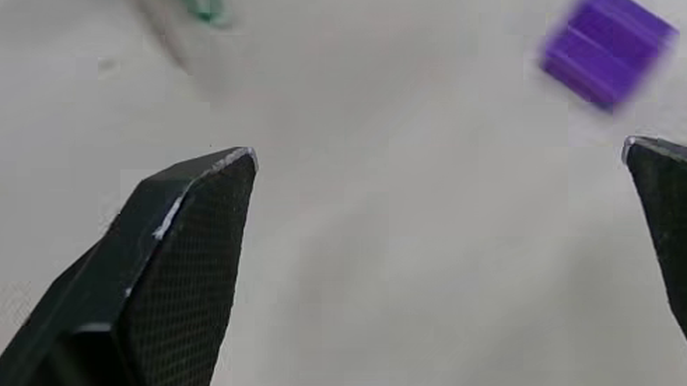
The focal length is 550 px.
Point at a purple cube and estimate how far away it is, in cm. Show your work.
Pixel: (607, 46)
Edge pixels: (573, 90), (636, 5)
Apparent span = √((636 - 573)² + (90 - 5)²) = 106 px
Actual span ≈ 3.1 cm
Distance = focal length × actual span / apparent span = 550 × 3.1 / 106 = 16.1 cm
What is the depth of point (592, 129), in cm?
16.9
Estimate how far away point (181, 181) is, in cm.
7.4
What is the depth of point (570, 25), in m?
0.17
